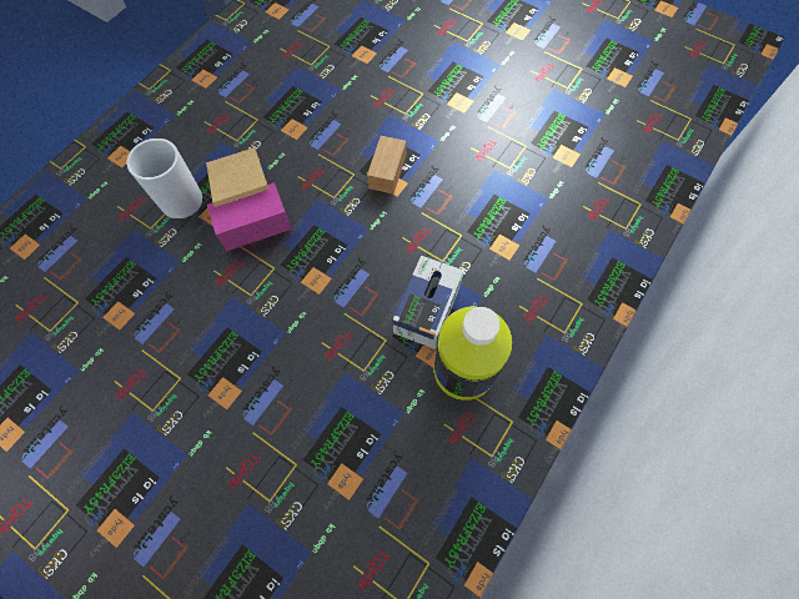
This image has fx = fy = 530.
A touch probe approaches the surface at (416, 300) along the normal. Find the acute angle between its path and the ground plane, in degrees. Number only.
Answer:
90
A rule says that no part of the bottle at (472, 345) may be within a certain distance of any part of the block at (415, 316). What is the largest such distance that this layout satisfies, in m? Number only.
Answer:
0.006
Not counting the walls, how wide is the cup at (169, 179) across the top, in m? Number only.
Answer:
0.051
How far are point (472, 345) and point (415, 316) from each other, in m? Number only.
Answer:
0.112
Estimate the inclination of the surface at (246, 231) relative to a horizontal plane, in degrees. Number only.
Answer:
89
